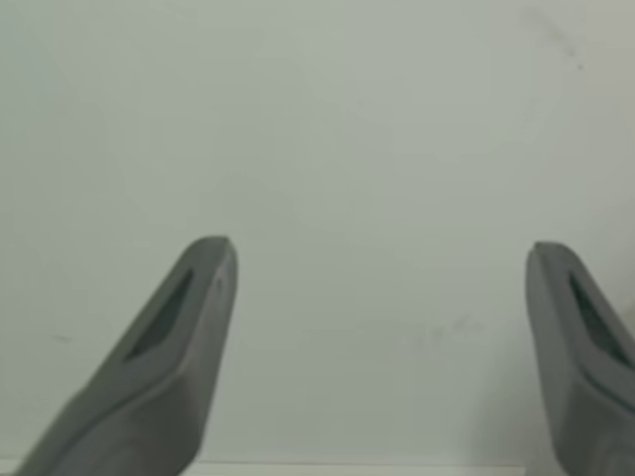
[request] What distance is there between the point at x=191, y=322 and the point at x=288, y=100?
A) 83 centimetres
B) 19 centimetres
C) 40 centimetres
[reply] C) 40 centimetres
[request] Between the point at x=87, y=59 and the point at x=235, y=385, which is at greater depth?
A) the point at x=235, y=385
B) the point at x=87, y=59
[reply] A) the point at x=235, y=385
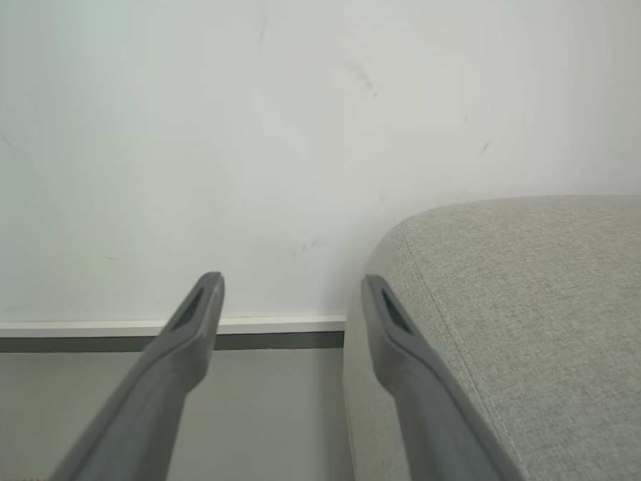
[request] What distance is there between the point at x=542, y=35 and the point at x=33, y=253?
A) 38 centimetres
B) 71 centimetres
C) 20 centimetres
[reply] B) 71 centimetres
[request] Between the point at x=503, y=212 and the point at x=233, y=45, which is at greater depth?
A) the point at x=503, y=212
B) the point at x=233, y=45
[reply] B) the point at x=233, y=45
